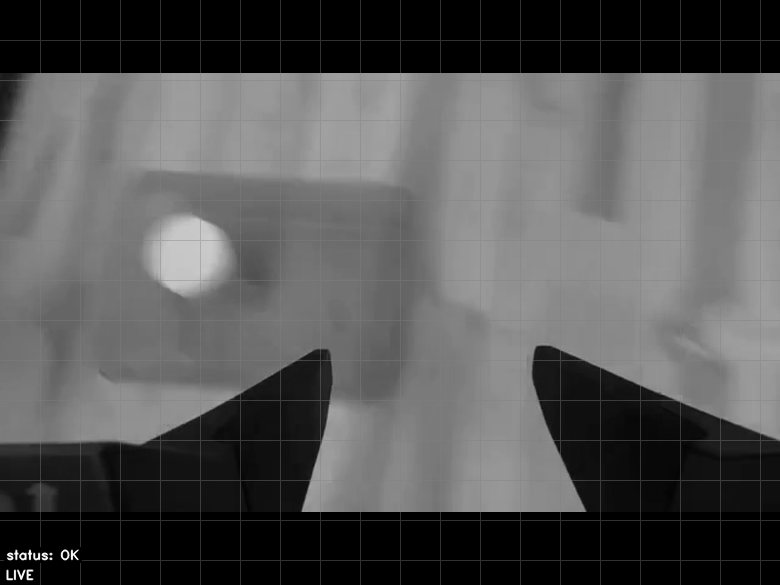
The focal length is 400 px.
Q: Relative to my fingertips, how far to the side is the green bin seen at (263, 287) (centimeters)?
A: 10.7 cm to the left
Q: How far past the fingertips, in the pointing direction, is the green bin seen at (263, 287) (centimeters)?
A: 18.0 cm
